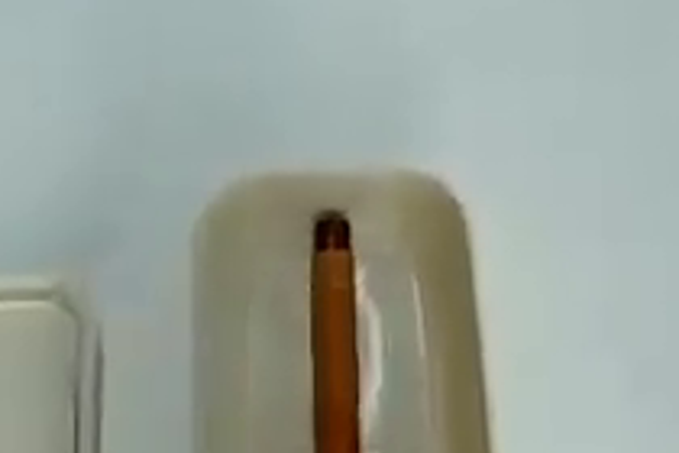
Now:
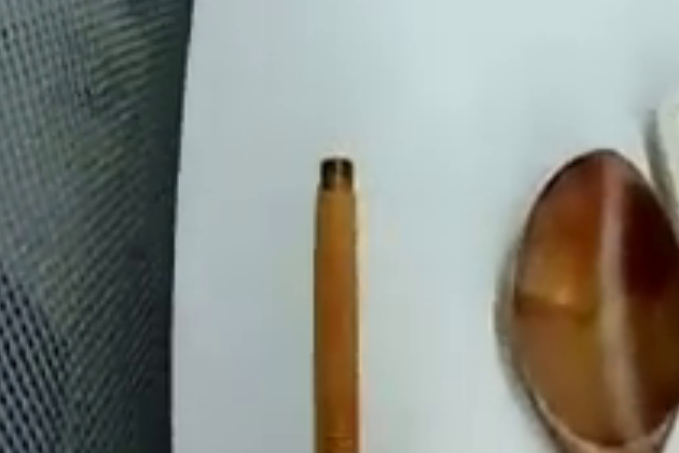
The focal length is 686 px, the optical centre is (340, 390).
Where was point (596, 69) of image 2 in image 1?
out of view
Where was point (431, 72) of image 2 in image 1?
out of view
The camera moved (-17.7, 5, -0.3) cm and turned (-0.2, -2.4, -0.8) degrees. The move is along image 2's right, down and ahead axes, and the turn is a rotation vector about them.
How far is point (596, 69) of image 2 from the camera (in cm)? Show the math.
Same point in image 1: out of view, so can't triangulate
Depth by eye ≈ 15.4 cm
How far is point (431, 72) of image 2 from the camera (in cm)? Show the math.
Same point in image 1: out of view, so can't triangulate
Depth by eye ≈ 15.4 cm
